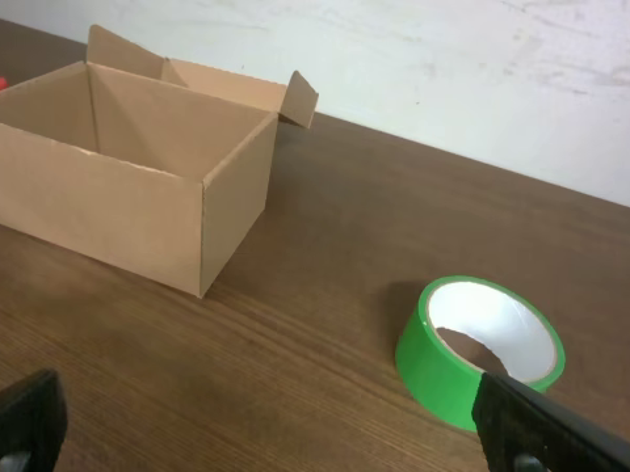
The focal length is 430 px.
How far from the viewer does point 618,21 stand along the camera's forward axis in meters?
0.48

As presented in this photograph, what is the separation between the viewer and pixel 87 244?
12.32 inches

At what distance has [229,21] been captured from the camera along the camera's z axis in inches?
24.22

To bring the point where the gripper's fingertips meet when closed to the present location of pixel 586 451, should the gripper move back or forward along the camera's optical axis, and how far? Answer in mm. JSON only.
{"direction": "back", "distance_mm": 27}

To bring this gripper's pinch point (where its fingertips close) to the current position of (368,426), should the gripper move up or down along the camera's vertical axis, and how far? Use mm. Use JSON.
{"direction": "down", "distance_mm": 81}

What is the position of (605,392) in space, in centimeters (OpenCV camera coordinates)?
(20.3, 11.0, 31.8)

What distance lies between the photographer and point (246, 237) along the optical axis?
1.238 ft

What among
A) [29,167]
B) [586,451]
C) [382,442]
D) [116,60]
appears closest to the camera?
[586,451]

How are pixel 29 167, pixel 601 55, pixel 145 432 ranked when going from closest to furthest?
pixel 145 432 < pixel 29 167 < pixel 601 55

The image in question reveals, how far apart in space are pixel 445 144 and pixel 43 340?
21.08 inches

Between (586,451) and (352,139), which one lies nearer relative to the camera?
(586,451)

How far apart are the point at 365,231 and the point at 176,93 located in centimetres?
21.7

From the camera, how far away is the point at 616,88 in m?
0.51

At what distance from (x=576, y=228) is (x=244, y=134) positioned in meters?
0.38

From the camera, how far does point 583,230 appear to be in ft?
1.63

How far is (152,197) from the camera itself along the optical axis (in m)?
0.27

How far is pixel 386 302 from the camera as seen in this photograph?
13.68 inches

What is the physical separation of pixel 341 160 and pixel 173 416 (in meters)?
0.37

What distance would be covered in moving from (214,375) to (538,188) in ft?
1.57

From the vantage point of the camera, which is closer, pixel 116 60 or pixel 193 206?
pixel 193 206

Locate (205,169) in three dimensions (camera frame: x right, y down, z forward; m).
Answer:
(-0.107, -0.065, 0.408)

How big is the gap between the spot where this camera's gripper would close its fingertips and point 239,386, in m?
0.18

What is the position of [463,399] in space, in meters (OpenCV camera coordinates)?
(0.086, 0.095, 0.256)

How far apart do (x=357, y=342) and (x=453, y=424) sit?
3.05 inches

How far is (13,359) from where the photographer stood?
0.24m

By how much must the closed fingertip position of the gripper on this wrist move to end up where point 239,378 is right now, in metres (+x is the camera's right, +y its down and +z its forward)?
(-0.039, 0.056, 0.173)

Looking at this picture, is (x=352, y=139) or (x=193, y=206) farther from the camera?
(x=352, y=139)
